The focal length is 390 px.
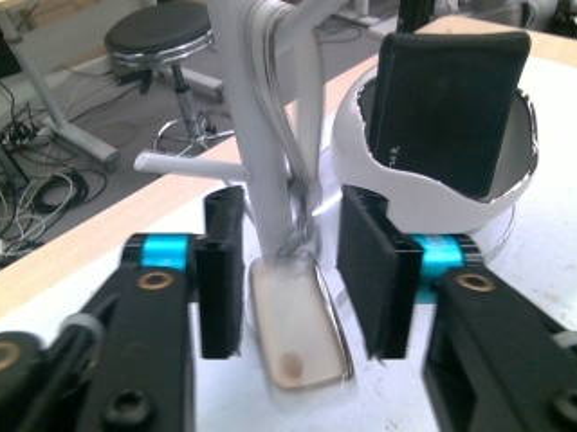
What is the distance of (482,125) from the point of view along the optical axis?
264mm

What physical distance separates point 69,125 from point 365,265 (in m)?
1.744

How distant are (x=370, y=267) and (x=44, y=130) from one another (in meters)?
1.879

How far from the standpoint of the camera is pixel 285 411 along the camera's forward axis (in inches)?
9.10

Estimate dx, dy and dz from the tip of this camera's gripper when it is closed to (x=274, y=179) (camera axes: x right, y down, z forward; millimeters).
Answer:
(-7, -23, 56)

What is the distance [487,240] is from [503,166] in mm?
53

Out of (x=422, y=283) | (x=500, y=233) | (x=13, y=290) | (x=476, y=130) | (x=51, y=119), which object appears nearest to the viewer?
(x=422, y=283)

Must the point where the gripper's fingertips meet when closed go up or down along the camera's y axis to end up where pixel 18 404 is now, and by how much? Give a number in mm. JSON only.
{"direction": "down", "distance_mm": 18}

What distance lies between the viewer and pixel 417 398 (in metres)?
0.232

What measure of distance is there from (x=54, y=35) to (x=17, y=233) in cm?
93.7

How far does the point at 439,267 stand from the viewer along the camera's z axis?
0.274ft

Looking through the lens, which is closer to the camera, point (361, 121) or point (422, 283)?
point (422, 283)

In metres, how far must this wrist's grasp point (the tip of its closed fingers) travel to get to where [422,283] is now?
0.041

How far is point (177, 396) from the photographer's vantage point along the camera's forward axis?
0.156 ft

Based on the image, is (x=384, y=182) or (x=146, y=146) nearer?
(x=384, y=182)

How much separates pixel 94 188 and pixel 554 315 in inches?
55.40

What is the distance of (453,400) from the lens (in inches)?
2.93

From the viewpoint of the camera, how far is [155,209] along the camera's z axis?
36.8 centimetres

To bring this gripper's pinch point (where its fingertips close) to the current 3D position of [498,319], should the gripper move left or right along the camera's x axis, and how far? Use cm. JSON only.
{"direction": "right", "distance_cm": 3.3}

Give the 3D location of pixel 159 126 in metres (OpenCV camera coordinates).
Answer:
(-0.538, -0.372, 1.593)

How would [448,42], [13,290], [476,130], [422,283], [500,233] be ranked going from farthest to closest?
[13,290]
[500,233]
[476,130]
[448,42]
[422,283]

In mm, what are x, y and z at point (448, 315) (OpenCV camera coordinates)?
(29, 18, 73)

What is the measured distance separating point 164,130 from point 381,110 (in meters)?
1.249

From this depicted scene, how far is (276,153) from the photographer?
16.3cm

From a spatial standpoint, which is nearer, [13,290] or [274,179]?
[274,179]

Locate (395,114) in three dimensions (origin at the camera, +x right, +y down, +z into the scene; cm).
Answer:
(6.6, -6.4, 25.0)

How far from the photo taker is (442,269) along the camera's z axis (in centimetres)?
8.3
